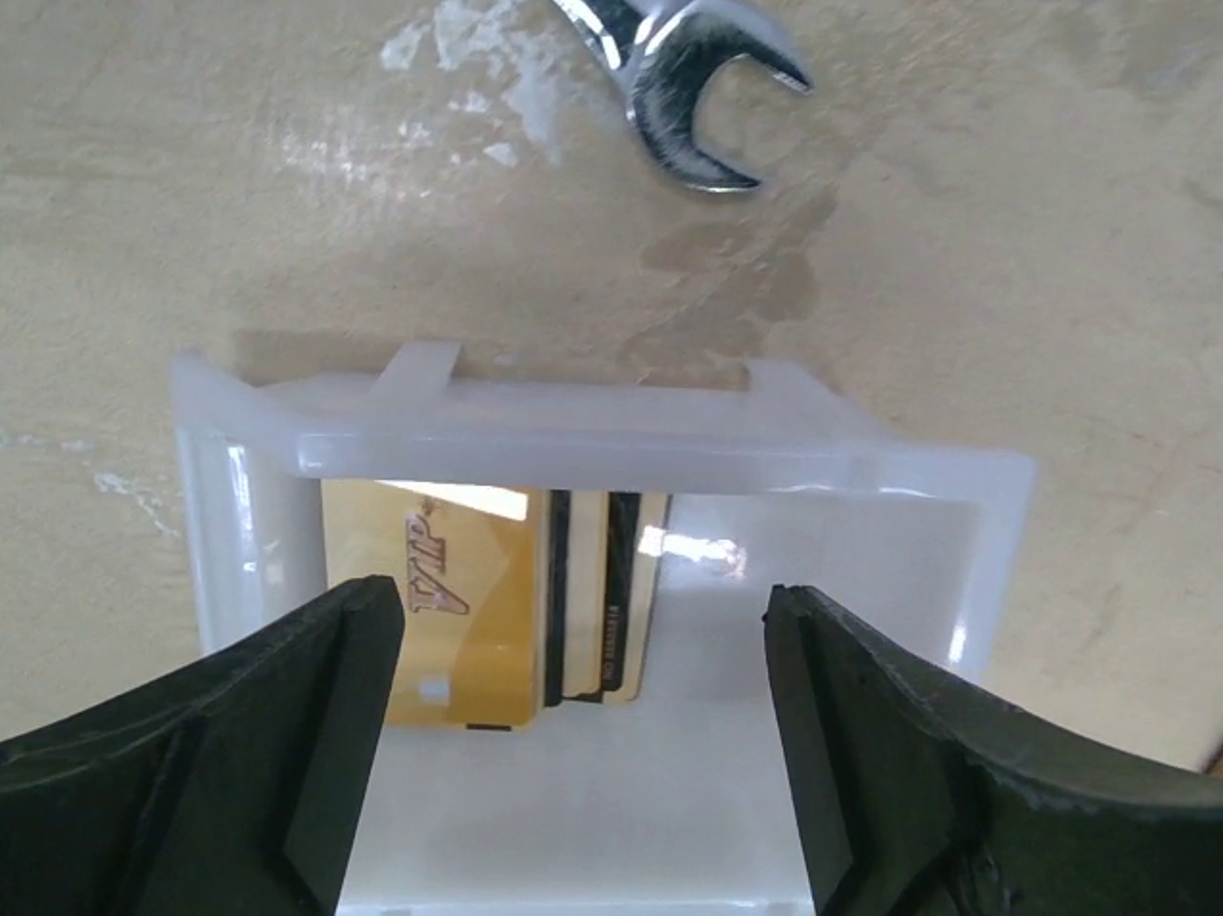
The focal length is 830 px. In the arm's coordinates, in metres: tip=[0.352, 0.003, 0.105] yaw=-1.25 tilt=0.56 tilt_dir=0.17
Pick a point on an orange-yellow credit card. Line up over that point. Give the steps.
Orange-yellow credit card: at (457, 536)
Where the gripper would land: (564, 456)
Gap right in the picture ≈ -0.028 m
Gap up in the picture ≈ -0.014 m
Picture right, in the arm's axes = (cos(yaw), sin(yaw)) = (cos(-1.25), sin(-1.25)) = (0.315, -0.949)
Picture up, in the arm's axes = (-sin(yaw), cos(yaw)) = (0.949, 0.315)
Move = gap right * picture right + gap up * picture up = -0.028 * (0.315, -0.949) + (-0.014) * (0.949, 0.315) = (-0.022, 0.022) m
Goal = tip + move = (0.352, 0.003) + (-0.022, 0.022) = (0.330, 0.025) m
Distance to move = sqrt((-0.022)^2 + 0.022^2) = 0.031 m
Lined up before the move (within 0.02 m)? 0.031 >= 0.02, so no
